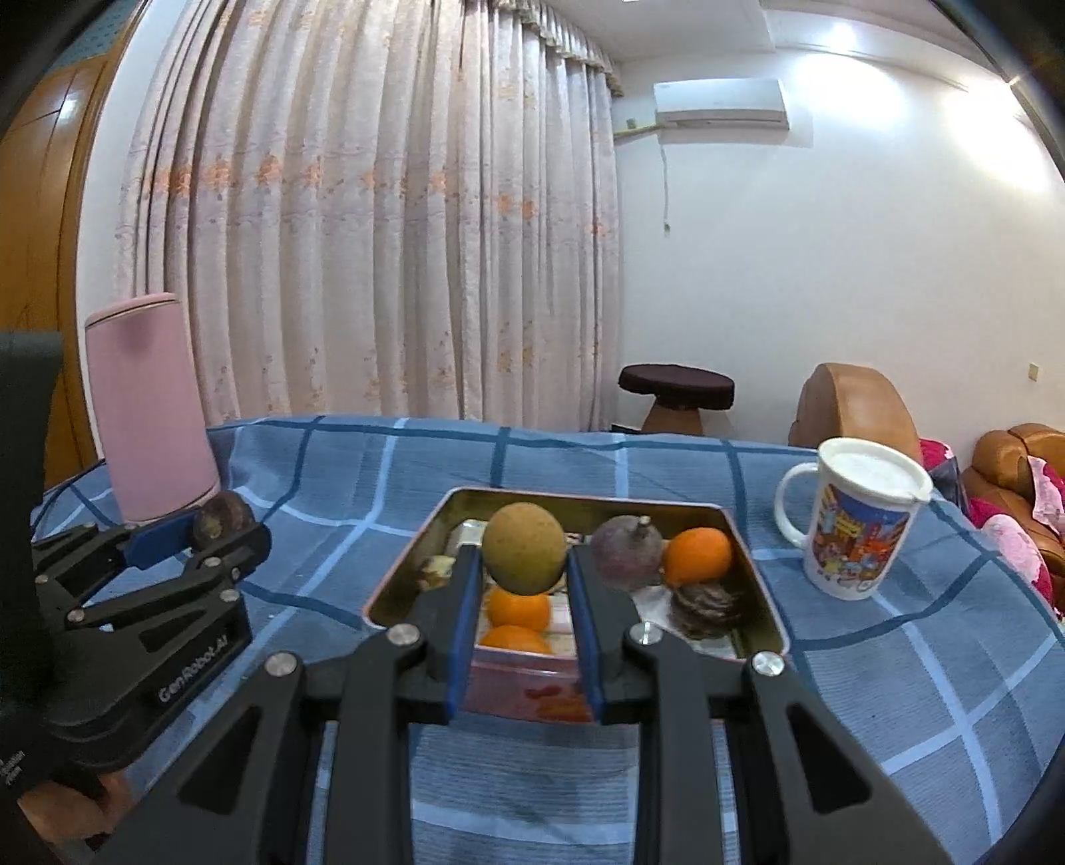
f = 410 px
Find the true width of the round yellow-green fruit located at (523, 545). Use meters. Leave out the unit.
0.025
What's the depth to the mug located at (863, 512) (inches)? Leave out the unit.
7.5
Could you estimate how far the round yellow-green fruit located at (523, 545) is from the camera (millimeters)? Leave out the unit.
114
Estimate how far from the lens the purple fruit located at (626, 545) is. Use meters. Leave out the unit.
0.235
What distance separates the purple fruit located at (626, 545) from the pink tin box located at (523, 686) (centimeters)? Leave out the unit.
11.0
